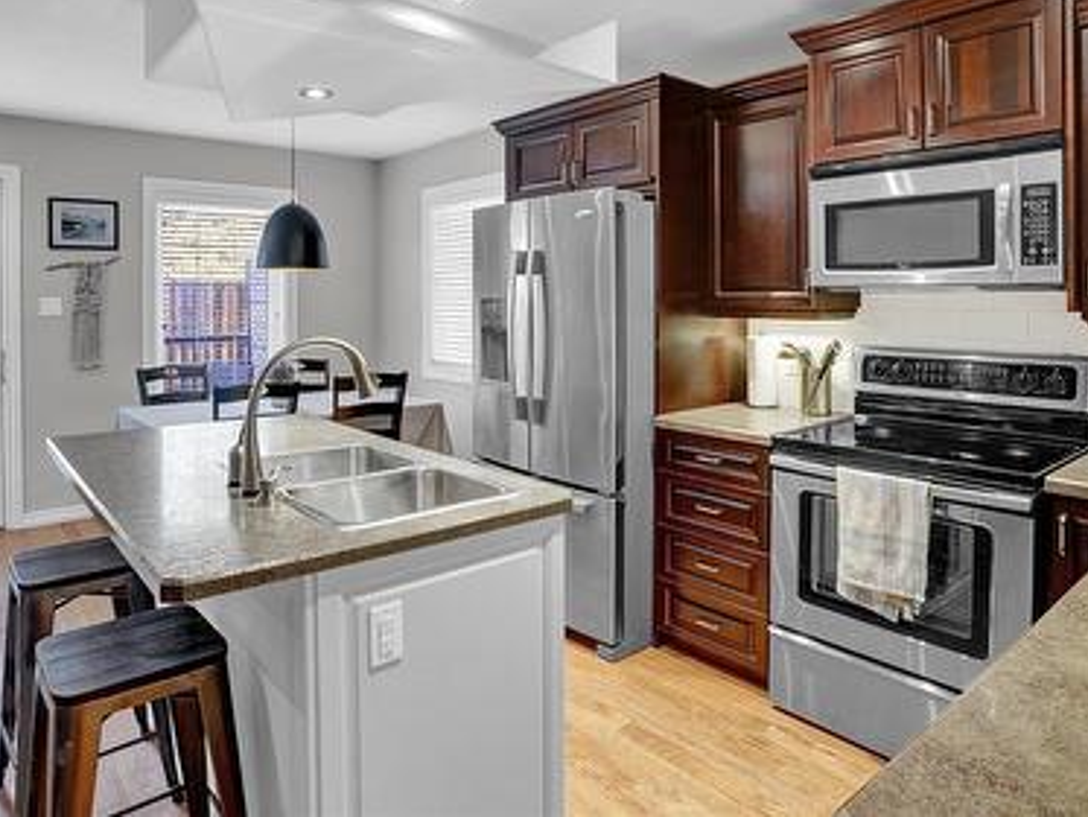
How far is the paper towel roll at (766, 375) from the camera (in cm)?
345.3
